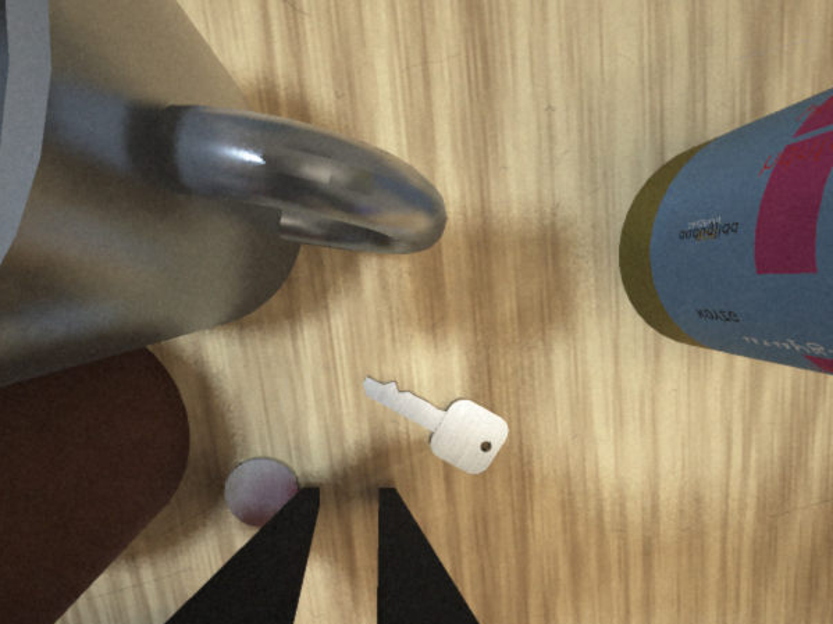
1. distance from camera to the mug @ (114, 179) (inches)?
1.5
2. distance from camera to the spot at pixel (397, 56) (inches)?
4.6
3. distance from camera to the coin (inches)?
5.2
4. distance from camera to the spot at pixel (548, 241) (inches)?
4.9
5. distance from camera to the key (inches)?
5.1
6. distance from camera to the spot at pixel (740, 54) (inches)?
4.7
